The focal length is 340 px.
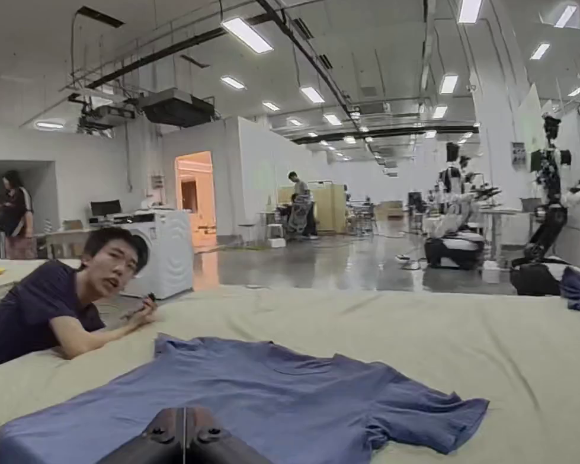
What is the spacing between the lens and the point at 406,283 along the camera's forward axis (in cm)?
370.8

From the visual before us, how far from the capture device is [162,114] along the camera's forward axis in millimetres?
7100

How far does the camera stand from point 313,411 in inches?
19.25

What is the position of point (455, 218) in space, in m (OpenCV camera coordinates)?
(2.215, -0.209, 4.244)

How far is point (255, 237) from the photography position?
300.30 inches

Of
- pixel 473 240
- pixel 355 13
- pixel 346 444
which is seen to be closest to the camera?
pixel 346 444

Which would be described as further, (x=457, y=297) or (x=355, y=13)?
(x=355, y=13)

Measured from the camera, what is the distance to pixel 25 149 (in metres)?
5.35

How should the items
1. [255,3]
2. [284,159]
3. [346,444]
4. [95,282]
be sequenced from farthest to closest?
[284,159] > [255,3] > [95,282] > [346,444]

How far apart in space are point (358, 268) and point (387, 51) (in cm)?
573.6

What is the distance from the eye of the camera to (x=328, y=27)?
22.898 ft

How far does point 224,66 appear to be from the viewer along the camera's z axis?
7.62 meters

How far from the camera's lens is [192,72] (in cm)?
742.0

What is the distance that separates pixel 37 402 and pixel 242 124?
7745 millimetres

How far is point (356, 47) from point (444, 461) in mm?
8654

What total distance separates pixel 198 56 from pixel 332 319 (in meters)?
7.86

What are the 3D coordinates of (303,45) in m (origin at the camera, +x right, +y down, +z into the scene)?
(0.457, -3.561, 5.979)

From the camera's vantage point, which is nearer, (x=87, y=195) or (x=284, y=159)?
(x=87, y=195)

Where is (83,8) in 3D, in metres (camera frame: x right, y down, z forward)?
(-3.521, -4.540, 4.746)

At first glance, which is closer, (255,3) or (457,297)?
(457,297)

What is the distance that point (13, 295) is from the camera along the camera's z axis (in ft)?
2.23

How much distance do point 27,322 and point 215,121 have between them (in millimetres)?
7713

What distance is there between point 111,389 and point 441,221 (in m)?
4.46
